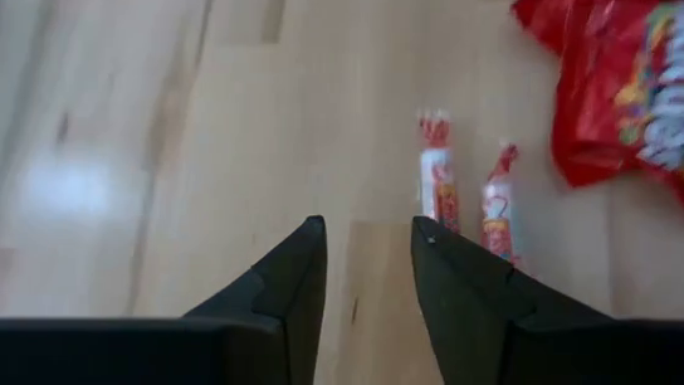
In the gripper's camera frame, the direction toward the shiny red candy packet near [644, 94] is up.
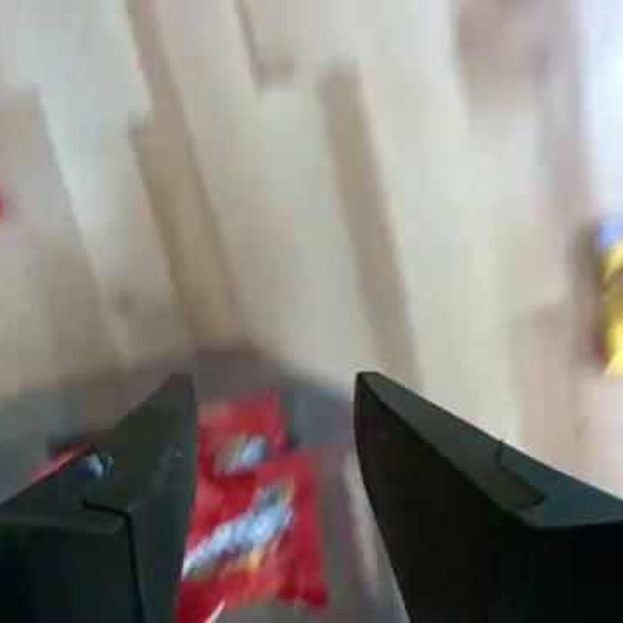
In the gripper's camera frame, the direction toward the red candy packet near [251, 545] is down.
